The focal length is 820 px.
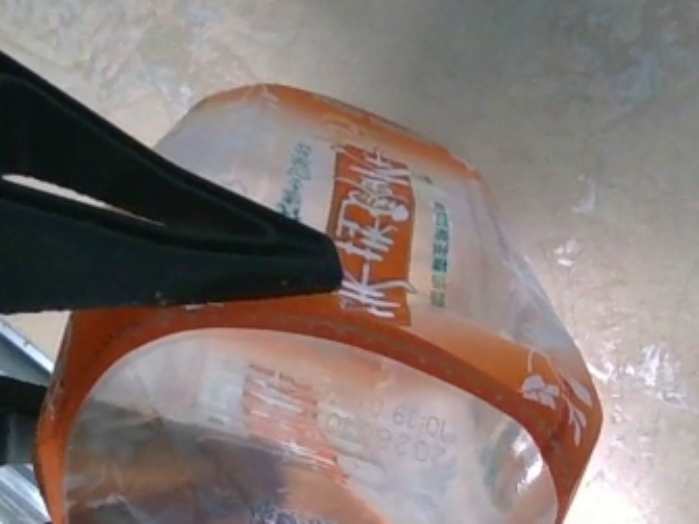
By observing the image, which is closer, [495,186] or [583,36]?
[583,36]

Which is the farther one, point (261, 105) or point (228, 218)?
point (261, 105)

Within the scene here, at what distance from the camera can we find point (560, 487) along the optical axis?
14.1 centimetres

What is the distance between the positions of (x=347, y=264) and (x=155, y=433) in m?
0.046

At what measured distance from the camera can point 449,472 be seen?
13.7cm

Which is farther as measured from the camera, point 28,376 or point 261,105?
point 28,376

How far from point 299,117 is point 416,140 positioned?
0.036 metres

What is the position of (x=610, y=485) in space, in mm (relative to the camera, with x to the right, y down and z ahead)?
(107, 91, 326)

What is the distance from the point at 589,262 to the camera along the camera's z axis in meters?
0.310

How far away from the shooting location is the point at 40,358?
0.410m

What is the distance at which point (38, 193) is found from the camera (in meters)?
0.113

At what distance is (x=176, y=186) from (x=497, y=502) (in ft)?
0.256

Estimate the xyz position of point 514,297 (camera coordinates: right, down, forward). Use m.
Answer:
(0.035, 0.008, 0.171)

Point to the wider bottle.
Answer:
(332, 376)

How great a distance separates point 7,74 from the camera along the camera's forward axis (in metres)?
0.144

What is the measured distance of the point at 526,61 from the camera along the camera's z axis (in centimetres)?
30.1

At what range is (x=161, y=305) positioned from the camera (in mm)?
126

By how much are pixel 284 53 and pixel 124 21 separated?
0.240 feet
